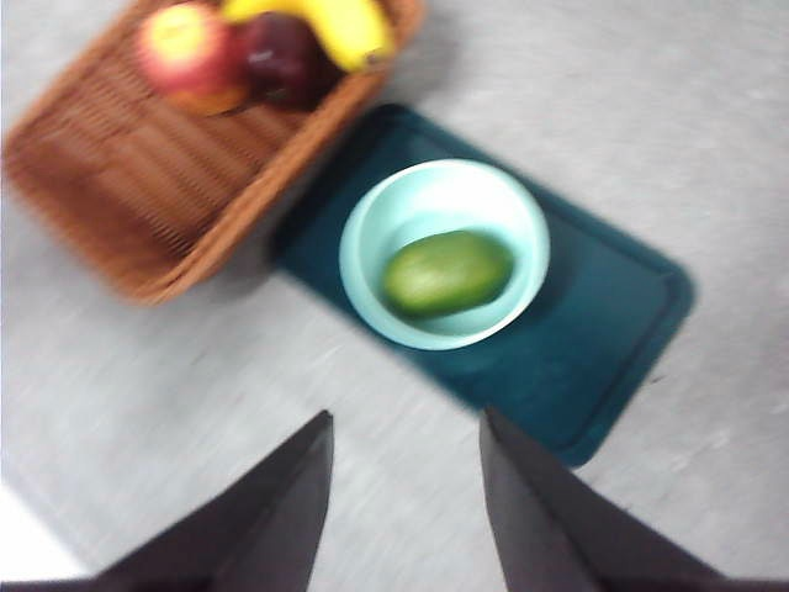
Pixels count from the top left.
Operator: Is the arm lined up on the avocado near x=445, y=273, give or take 0.9 inches? True or false?
Robot: False.
Operator: Guess how far the avocado near x=445, y=273 is from the lens. No need to be exact. Say it as you would aloud.
Robot: Thirteen inches.
Operator: how far ahead along the gripper direction is the light teal bowl near x=371, y=278
No need to be exact. Say it as you would aloud.
Robot: Nine inches.
Operator: Is the light teal bowl near x=371, y=278 right of the gripper or left of it?
Robot: Left.
